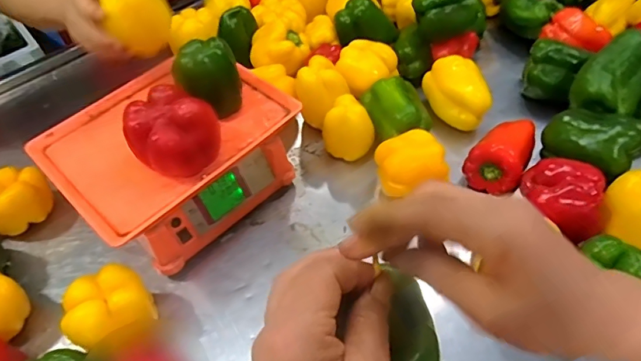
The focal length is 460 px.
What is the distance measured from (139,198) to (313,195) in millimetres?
242

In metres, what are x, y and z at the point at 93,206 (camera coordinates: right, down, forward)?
(-0.270, 0.031, 0.552)

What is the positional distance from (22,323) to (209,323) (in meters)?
0.233

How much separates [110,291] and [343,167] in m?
0.379

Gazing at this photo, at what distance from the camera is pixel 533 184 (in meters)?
0.592

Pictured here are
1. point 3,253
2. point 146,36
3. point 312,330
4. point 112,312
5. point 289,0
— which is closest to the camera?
point 312,330

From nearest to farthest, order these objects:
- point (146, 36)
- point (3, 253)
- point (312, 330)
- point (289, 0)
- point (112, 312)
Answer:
point (312, 330), point (112, 312), point (146, 36), point (3, 253), point (289, 0)

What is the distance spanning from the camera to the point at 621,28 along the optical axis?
2.637 feet

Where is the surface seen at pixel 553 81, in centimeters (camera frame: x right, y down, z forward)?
(35.9, -15.2, 71.5)

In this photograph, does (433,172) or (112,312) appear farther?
(433,172)

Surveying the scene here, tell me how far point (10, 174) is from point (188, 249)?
29.3cm

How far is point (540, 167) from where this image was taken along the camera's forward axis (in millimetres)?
595

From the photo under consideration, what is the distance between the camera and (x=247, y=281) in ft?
2.010

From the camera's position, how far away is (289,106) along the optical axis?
64.7 cm

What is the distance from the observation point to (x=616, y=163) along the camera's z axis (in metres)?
0.581

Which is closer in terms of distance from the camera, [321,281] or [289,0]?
[321,281]

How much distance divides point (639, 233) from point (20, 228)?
0.794 m

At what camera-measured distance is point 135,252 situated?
26.00 inches

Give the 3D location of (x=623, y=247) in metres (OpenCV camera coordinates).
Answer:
(0.318, 0.070, 0.489)

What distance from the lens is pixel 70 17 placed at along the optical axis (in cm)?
60.1

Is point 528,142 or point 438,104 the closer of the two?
point 528,142

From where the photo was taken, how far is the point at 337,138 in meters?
0.698

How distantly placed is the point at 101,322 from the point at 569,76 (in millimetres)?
715
